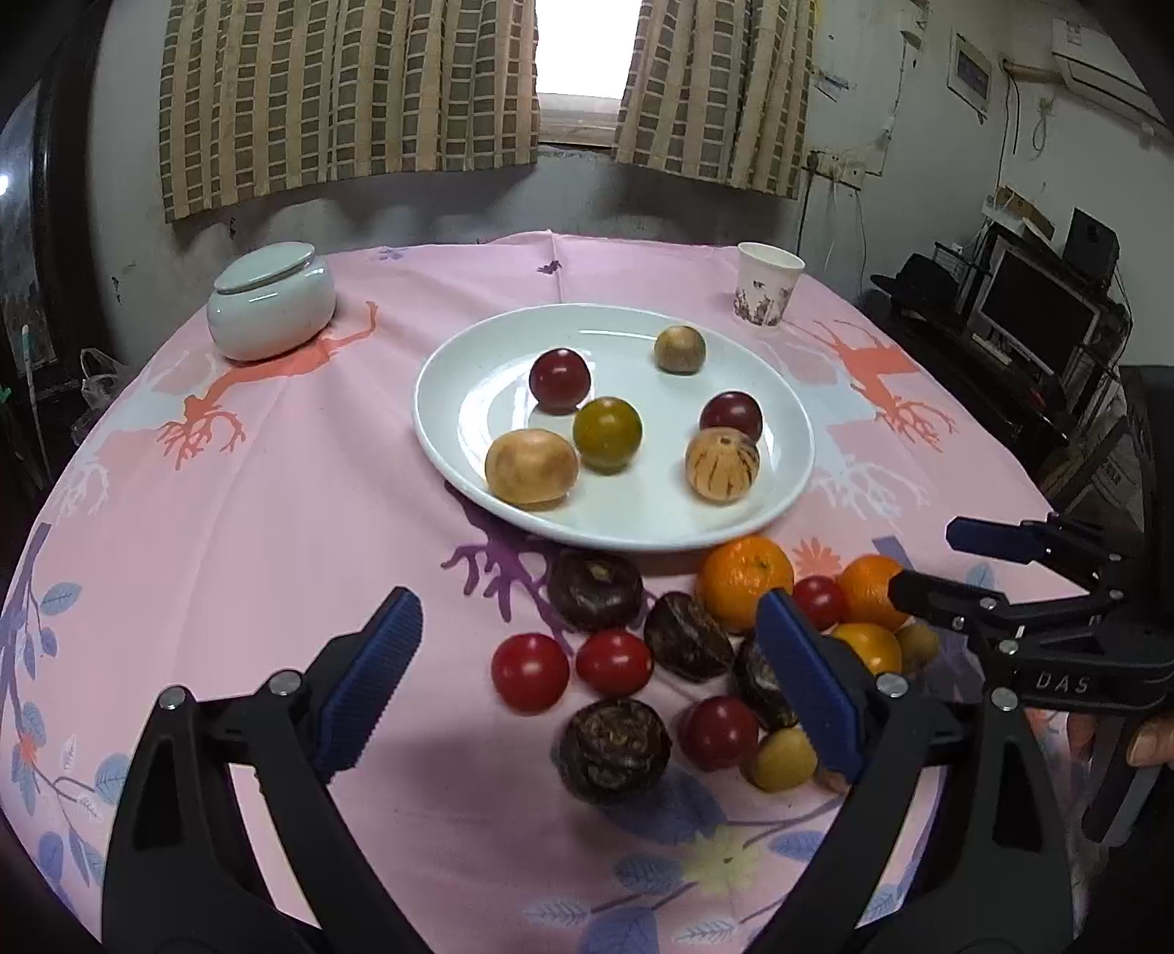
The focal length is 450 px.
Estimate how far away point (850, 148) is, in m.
0.869
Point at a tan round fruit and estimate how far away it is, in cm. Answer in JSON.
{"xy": [532, 468], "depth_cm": 21.1}
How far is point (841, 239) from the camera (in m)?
1.058
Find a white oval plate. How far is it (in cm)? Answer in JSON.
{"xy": [475, 395], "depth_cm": 29.7}
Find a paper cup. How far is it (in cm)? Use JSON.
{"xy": [768, 273], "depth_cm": 38.9}
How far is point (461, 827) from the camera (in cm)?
12.2
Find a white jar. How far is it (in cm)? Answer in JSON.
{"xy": [271, 303], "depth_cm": 30.4}
